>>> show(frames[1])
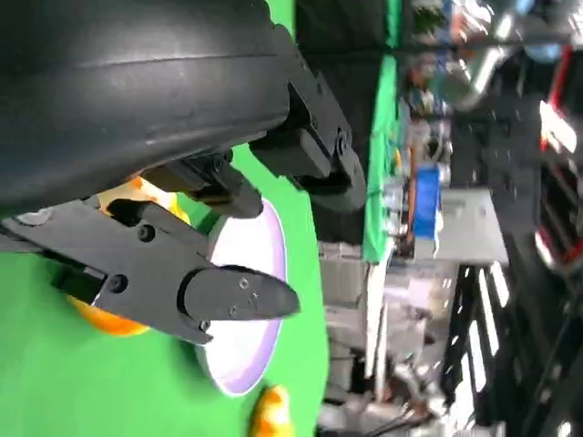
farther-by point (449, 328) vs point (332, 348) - 4.9 feet.
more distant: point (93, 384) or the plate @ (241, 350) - The plate @ (241, 350).
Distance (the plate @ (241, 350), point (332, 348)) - 13.6 feet.
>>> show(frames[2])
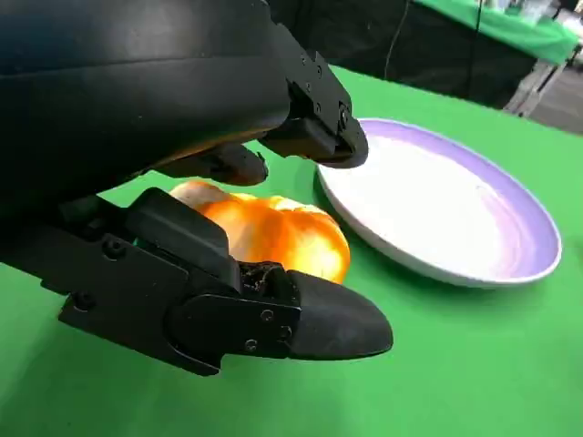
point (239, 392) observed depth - 0.5 feet.
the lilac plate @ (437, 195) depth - 1.0 feet.
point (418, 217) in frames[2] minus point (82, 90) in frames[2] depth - 0.7 feet.
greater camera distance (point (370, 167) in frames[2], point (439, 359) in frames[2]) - Point (370, 167) in frames[2].
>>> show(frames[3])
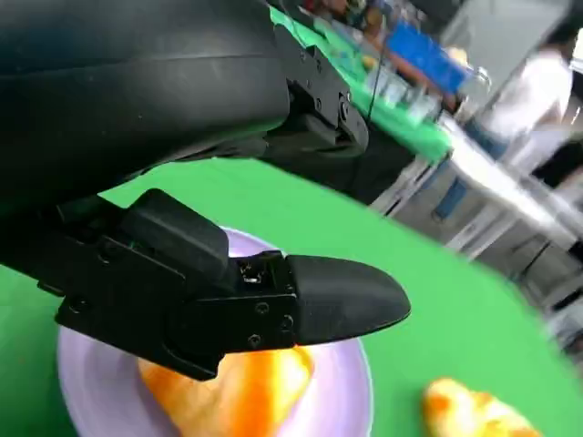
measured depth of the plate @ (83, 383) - 0.6 feet.
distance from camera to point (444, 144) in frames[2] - 1.2 feet.
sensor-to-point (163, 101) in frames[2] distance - 0.2 feet.
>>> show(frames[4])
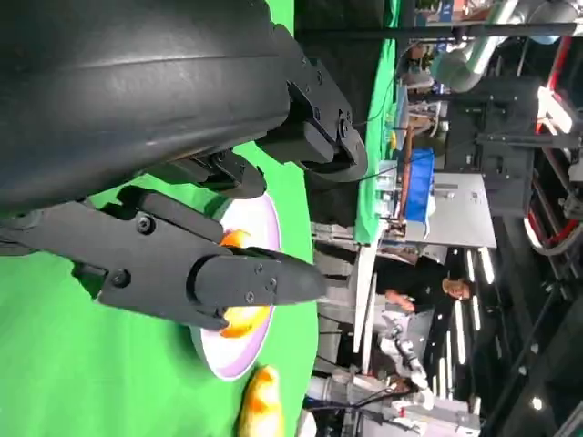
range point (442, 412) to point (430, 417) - 0.3 feet.
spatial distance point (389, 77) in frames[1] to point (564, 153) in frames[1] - 6.1 feet.
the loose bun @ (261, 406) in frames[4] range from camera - 1.4 feet.
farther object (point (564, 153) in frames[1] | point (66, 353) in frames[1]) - Point (564, 153) in frames[1].
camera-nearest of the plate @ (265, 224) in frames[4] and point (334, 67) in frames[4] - The plate @ (265, 224) in frames[4].
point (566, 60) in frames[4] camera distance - 17.7 feet.
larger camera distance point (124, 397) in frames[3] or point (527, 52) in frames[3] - Point (527, 52) in frames[3].
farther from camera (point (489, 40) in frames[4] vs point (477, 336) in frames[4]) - Point (477, 336) in frames[4].
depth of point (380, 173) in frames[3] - 3.3 feet.
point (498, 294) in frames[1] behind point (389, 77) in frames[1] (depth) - 15.2 feet.
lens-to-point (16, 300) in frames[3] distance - 0.6 feet.
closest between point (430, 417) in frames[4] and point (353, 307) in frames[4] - Point (353, 307) in frames[4].
